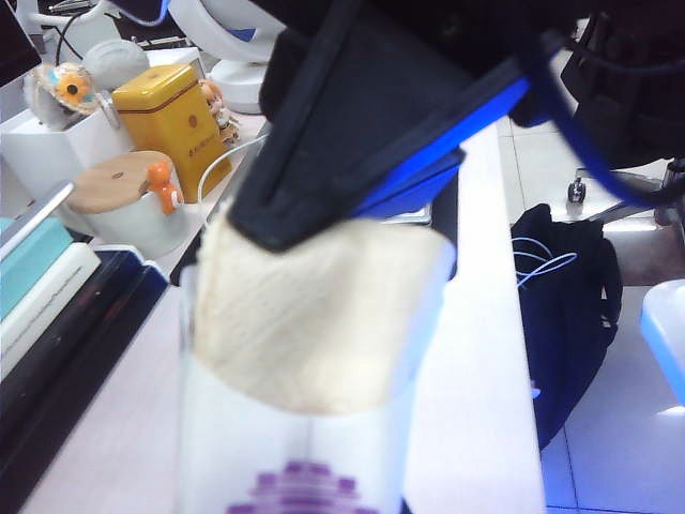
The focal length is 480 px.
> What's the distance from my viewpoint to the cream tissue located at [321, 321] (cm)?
about 8.1 centimeters
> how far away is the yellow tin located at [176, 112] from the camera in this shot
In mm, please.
about 517 millimeters
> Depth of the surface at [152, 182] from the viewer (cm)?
about 43.9 centimeters
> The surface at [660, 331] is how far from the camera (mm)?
about 328 millimeters
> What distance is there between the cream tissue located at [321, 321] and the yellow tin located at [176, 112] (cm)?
about 50.0 centimeters
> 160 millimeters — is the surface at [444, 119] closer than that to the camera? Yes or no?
yes
